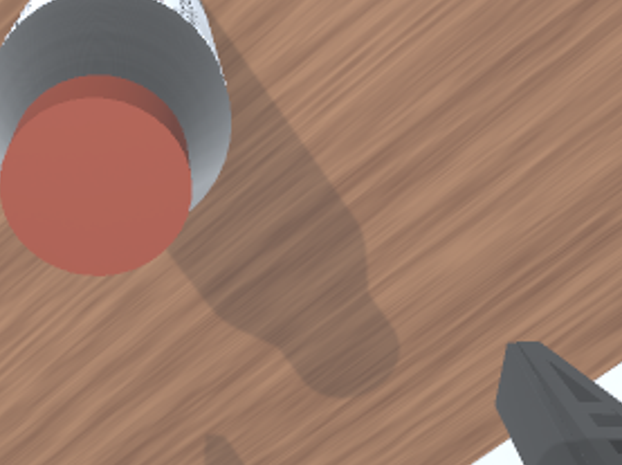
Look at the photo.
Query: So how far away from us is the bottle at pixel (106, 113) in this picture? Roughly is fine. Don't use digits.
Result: Thirteen centimetres
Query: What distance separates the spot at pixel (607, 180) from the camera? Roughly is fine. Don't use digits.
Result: Twenty-seven centimetres
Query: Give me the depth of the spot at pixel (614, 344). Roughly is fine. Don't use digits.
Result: Thirty centimetres
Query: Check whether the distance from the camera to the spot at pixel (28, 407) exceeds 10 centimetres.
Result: Yes
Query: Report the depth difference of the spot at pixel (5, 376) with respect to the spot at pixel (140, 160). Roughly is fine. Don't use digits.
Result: Thirteen centimetres
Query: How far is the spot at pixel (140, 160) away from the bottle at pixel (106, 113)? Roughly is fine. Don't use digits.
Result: One centimetre
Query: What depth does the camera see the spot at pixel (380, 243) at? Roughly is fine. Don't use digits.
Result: Twenty-seven centimetres
